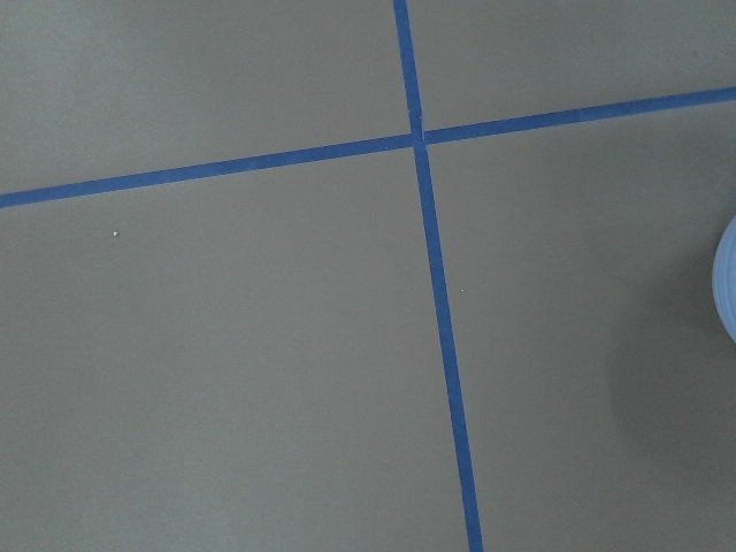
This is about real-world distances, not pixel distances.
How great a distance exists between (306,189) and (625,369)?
264 mm

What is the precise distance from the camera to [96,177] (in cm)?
40.1

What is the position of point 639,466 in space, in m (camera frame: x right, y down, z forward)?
(0.194, 0.134, 0.379)

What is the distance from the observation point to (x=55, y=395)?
1.311ft

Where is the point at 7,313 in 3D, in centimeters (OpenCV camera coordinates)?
(-27.3, 2.7, 40.3)

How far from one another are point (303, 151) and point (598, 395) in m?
0.277

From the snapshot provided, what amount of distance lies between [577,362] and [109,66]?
0.410 metres

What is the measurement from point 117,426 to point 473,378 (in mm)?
265

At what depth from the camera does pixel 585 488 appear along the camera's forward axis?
381 mm

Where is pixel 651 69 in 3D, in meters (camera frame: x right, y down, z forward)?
(0.204, -0.150, 0.382)

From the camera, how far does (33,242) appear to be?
40.2 centimetres

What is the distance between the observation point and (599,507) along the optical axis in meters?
0.380

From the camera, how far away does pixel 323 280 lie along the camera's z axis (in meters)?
0.391

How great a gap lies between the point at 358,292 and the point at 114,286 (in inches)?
7.19

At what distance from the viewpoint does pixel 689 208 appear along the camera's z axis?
380 millimetres

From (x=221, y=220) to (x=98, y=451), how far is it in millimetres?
196

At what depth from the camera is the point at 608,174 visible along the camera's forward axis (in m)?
0.383

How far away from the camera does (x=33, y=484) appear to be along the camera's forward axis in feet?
1.311
